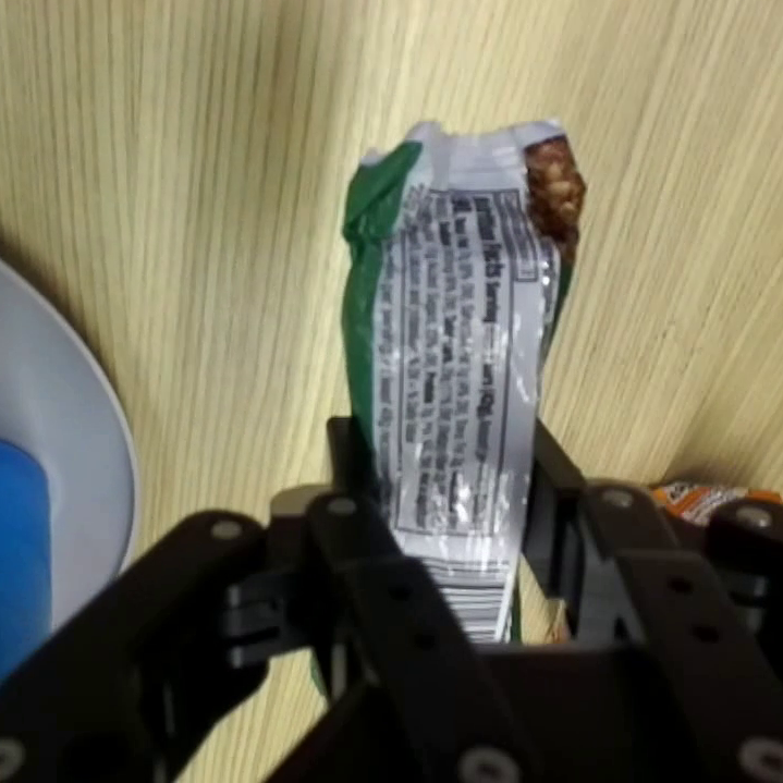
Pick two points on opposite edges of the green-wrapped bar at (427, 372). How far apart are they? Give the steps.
Actual span: about 3.3 cm
Edges: (347, 365), (541, 383)
Span in pixels = sqrt((541 - 347)^2 + (383 - 365)^2) = 195 px
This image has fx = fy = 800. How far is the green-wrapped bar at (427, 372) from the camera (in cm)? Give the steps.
Depth = focal length * actual span / span in pixels = 800 * 3.3 / 195 = 13.5 cm
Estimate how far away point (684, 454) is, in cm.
35.9
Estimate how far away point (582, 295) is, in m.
0.31
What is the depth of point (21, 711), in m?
0.09
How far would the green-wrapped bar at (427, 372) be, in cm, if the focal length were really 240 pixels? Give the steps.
Depth = focal length * actual span / span in pixels = 240 * 3.3 / 195 = 4.1 cm
